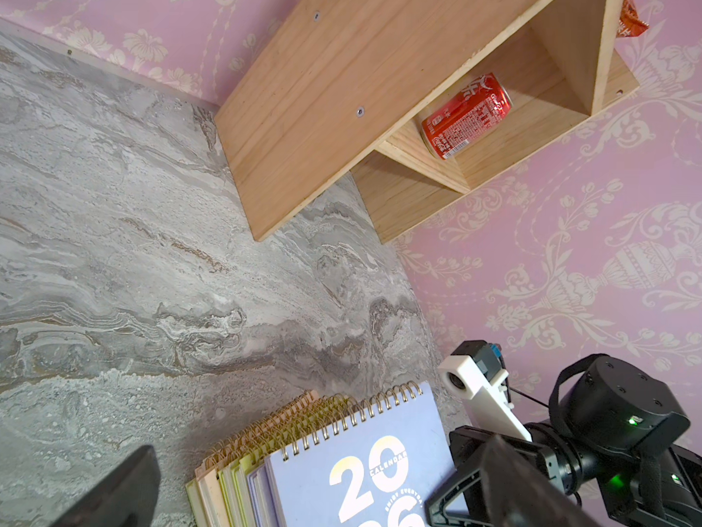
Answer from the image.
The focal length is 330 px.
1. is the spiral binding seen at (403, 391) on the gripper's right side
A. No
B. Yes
B
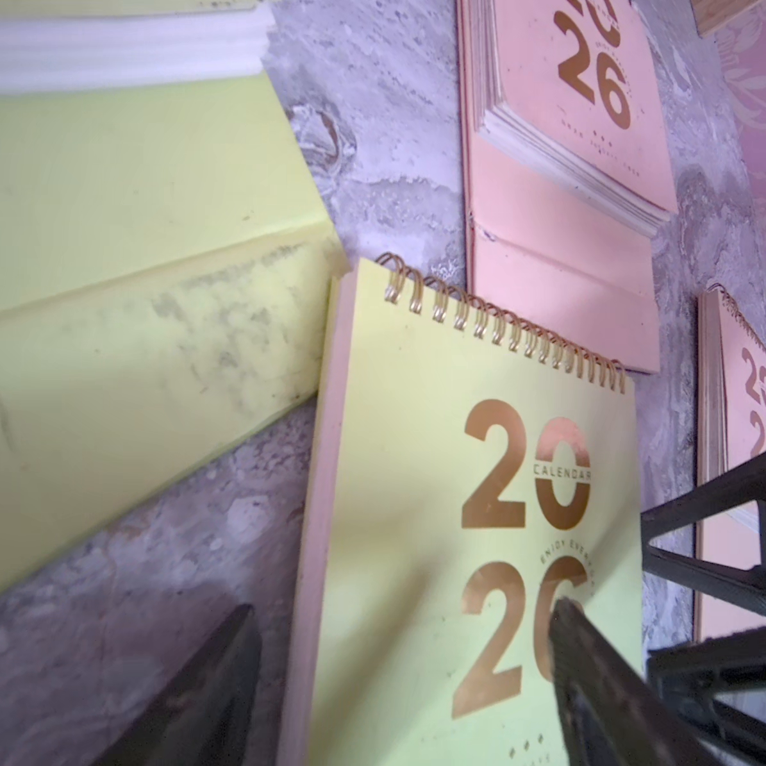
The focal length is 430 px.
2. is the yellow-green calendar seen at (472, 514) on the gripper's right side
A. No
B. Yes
B
